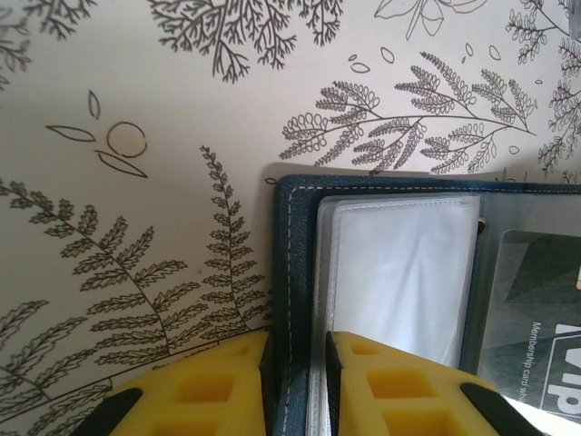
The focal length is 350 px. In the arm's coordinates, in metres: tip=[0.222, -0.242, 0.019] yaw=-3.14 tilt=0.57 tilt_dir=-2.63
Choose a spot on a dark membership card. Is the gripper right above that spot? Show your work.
Dark membership card: pixel (536, 318)
Going straight down, the gripper lands at: (300, 348)
Gap right in the picture ≈ 0.073 m
Gap up in the picture ≈ -0.001 m
Picture right, in the arm's axes = (cos(yaw), sin(yaw)) = (cos(-3.14), sin(-3.14)) = (-1.000, -0.002)
Picture up, in the arm's axes = (-sin(yaw), cos(yaw)) = (0.002, -1.000)
Move = gap right * picture right + gap up * picture up = 0.073 * (-1.000, -0.002) + (-0.001) * (0.002, -1.000) = (-0.073, 0.001) m
Target = tip + move = (0.222, -0.242) + (-0.073, 0.001) = (0.149, -0.241) m
Length of the move = sqrt((-0.073)^2 + 0.001^2) = 0.073 m
Lined up (within 0.02 m)? 0.073 >= 0.02, so no
